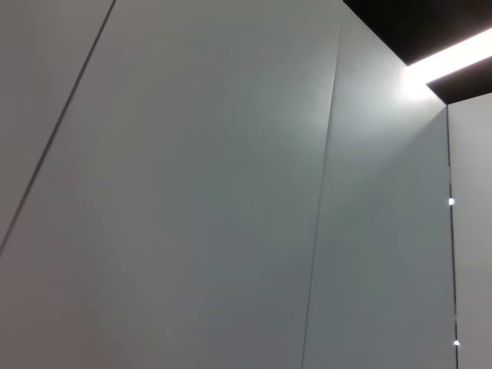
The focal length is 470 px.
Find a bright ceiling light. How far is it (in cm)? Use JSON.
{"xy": [446, 64], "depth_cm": 225.2}
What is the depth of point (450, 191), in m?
1.095
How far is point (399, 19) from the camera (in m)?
2.509
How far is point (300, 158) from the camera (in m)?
0.734
